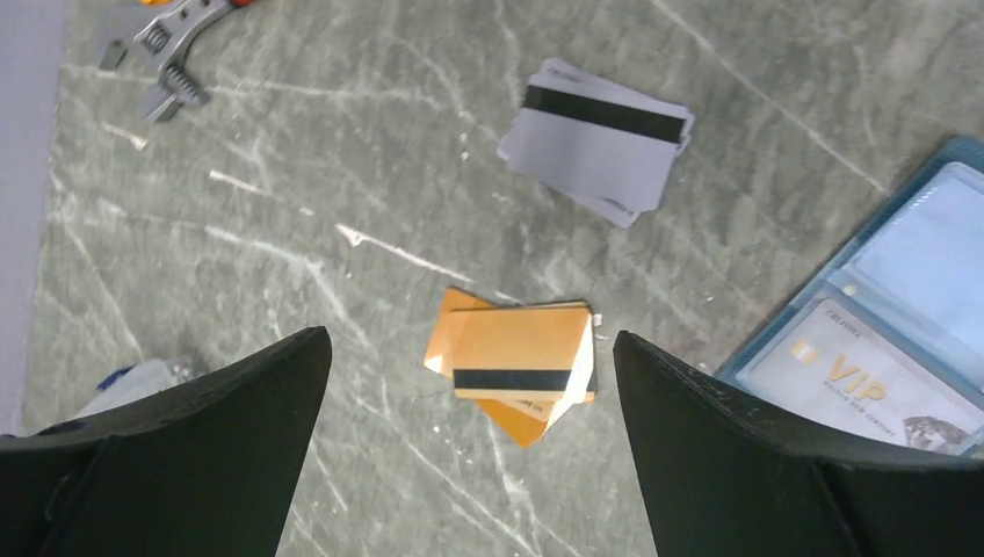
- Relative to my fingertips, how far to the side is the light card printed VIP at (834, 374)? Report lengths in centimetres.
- 17.3 centimetres to the right
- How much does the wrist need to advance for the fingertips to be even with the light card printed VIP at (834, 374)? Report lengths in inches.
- Approximately 1.5 inches
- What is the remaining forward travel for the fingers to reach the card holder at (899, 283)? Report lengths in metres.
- Approximately 0.065 metres
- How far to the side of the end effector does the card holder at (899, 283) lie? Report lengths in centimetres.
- 19.4 centimetres to the right
